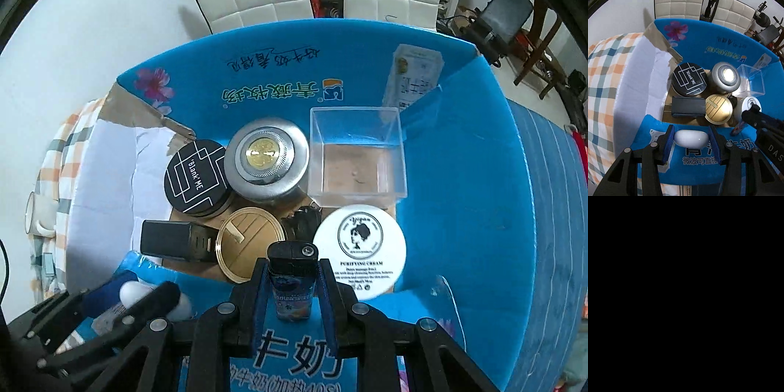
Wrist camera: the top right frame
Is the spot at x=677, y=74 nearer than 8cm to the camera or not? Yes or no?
no

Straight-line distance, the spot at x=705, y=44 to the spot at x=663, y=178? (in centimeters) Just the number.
23.6

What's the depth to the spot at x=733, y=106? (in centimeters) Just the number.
19.2

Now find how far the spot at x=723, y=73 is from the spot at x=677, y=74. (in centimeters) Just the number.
8.9

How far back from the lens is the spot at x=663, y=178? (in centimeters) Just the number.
7.3

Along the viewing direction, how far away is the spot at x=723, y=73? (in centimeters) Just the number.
16.7

